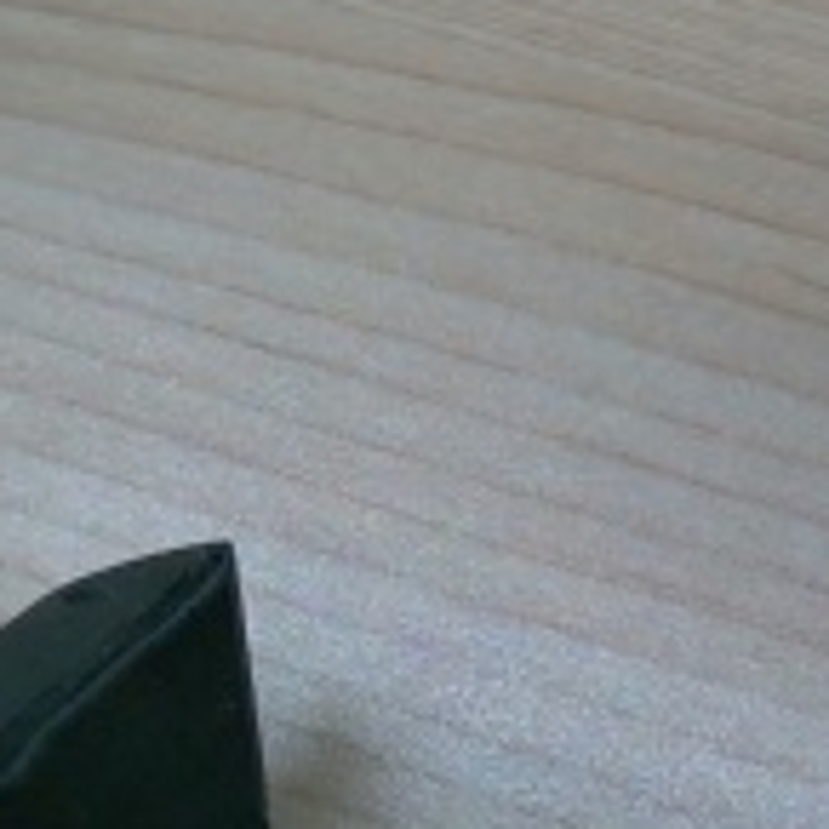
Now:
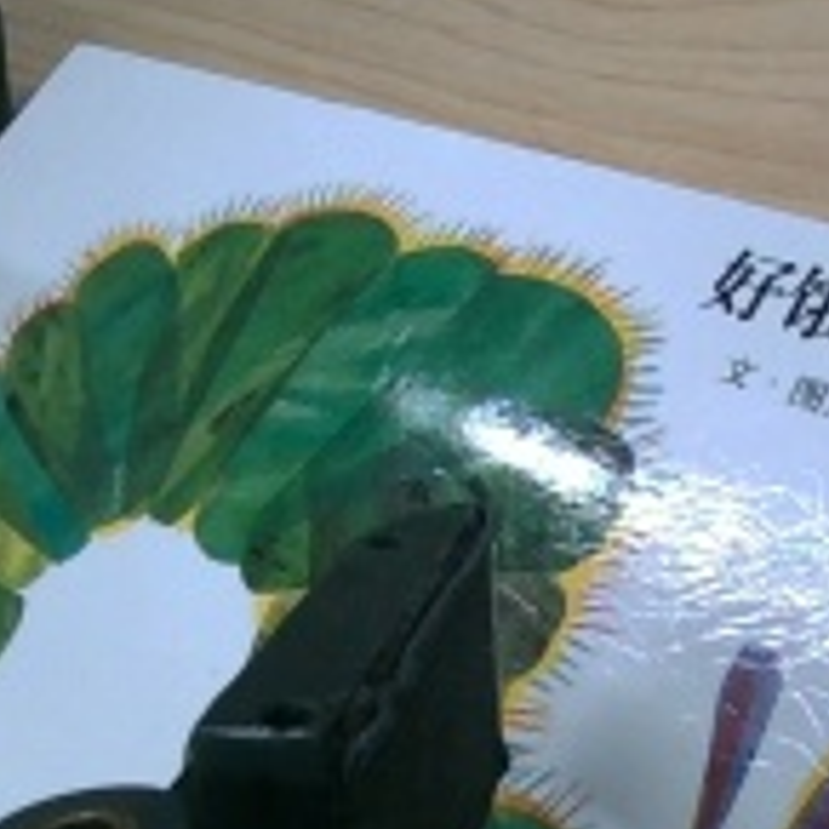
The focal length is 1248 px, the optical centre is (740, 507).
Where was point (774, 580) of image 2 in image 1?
out of view
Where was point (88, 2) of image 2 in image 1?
out of view
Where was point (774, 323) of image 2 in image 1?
out of view
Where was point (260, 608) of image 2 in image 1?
out of view
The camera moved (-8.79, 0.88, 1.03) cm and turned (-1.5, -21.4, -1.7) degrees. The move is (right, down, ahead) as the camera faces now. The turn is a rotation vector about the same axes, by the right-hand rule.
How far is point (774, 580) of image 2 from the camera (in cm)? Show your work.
Match in image 1: out of view, so can't triangulate
Depth ≈ 11.3 cm
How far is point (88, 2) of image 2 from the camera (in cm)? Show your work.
Match in image 1: out of view, so can't triangulate
Depth ≈ 22.4 cm
